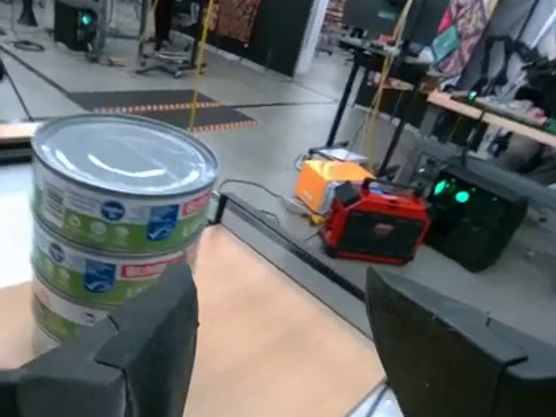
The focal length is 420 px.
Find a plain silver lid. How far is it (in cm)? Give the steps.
Pixel: (125, 154)
Opposite edges: (33, 146), (215, 163)
Size in the image = √((215 - 33)² + (163 - 146)²) = 183 px
Actual size ≈ 8.3 cm
Distance from the camera = focal length × actual size / size in the image = 420 × 8.3 / 183 = 19.0 cm
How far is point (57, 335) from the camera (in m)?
0.21
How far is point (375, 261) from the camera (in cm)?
238.5
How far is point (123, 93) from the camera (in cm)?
403.3
